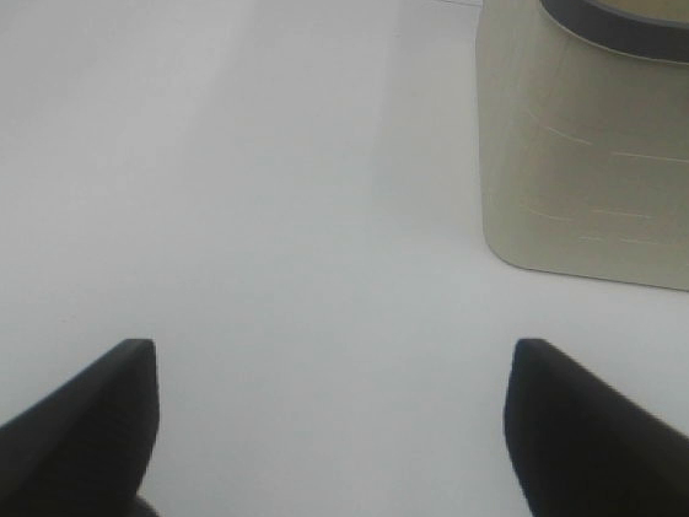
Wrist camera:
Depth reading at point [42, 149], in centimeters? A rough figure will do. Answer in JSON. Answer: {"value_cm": 50}
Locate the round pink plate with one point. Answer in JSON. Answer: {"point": null}
